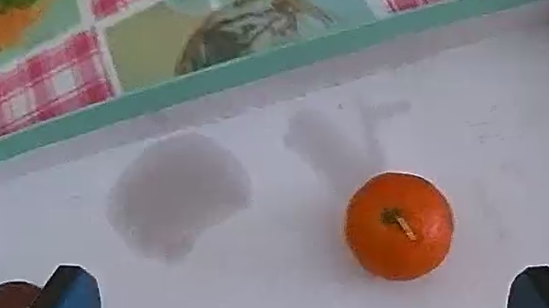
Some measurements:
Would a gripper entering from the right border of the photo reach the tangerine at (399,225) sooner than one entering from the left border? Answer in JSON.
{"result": "yes"}
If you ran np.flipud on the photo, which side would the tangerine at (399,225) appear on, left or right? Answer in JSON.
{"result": "right"}
